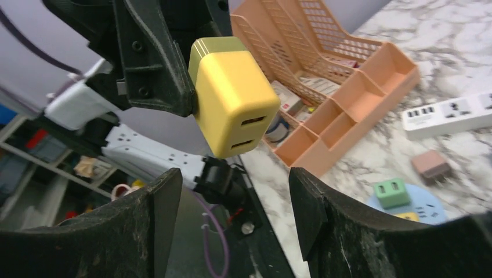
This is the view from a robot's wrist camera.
Would a student be correct in claiming the camera is closer to the green plug seen at (390,189) than to the yellow plug seen at (238,98)?
no
Which of right or left would make the claim 'the green plug seen at (390,189) isn't on the gripper's ___' the truth, judging by the camera view?
left
To get rid of the green plug seen at (390,189) with a single half-width crop, which side should I cut away, right or left?
right
Reading the image from its top edge downward, does the yellow plug seen at (238,98) come before the green plug seen at (390,189)?
yes
